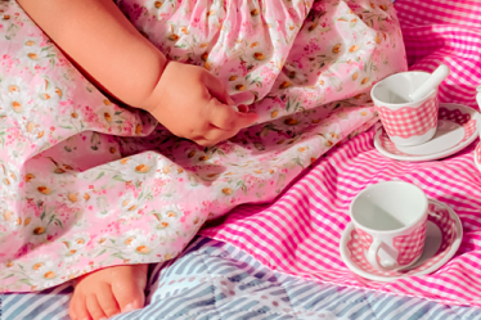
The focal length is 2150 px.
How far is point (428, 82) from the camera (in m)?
1.671
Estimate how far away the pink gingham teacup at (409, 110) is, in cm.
169.2
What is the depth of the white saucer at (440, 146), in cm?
170.8
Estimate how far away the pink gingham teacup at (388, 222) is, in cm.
156.7
